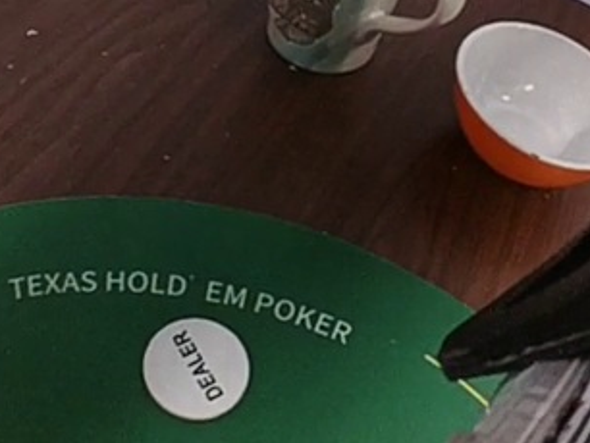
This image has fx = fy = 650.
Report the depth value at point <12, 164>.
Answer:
33.0 centimetres
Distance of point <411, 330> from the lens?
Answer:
31.1 centimetres
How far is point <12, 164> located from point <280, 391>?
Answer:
18.5 centimetres
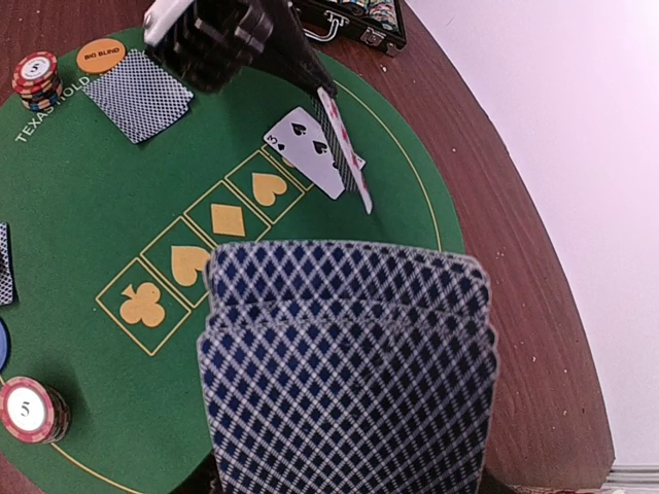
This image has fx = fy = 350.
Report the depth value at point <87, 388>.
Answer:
17.5 centimetres
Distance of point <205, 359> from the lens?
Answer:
5.5 centimetres
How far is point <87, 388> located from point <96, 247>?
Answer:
9.7 centimetres
